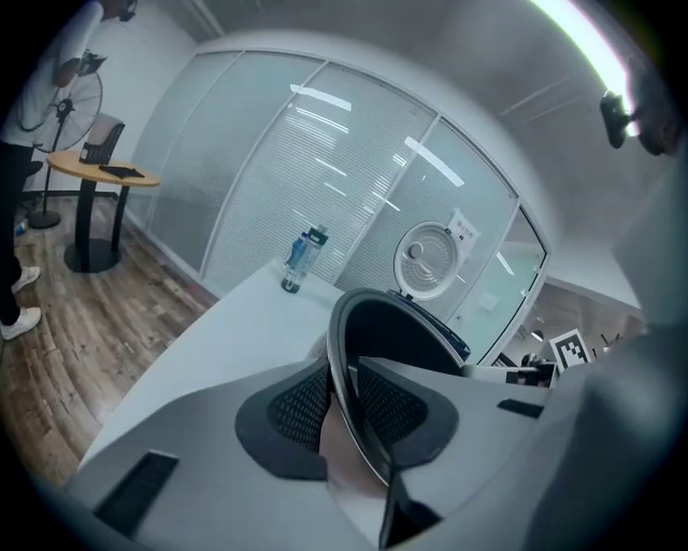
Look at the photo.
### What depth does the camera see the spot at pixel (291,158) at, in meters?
about 1.043 m

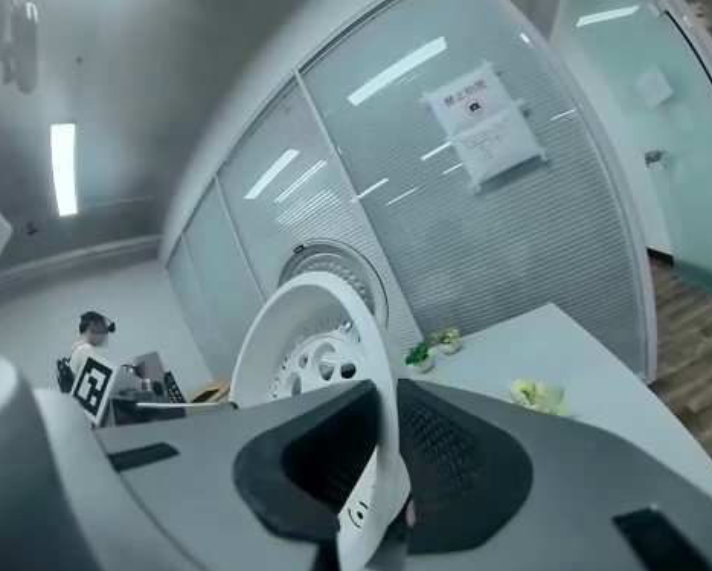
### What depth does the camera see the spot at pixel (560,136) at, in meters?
about 0.592 m

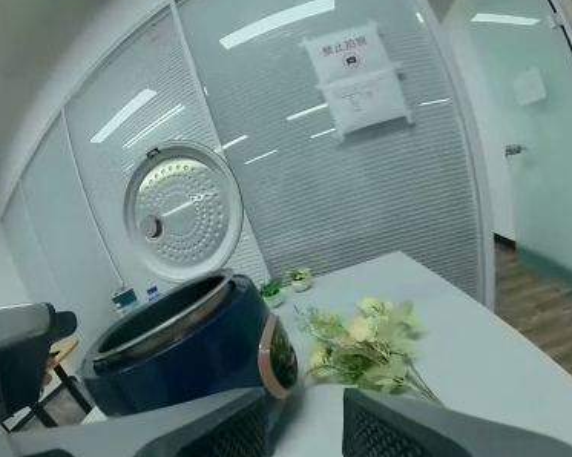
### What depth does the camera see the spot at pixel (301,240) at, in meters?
about 1.123 m

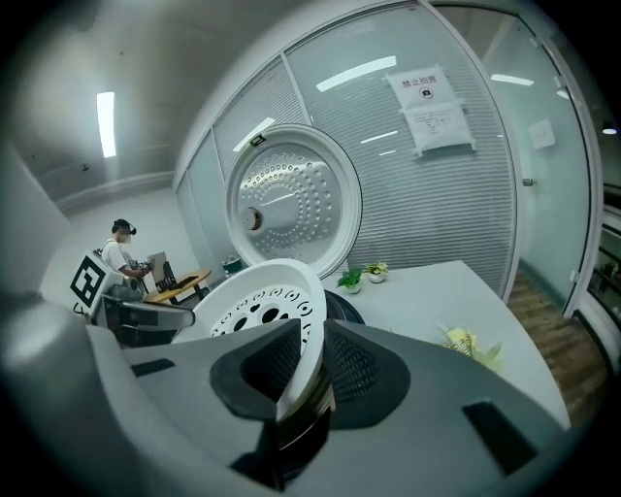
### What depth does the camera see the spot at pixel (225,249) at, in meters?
about 1.864 m

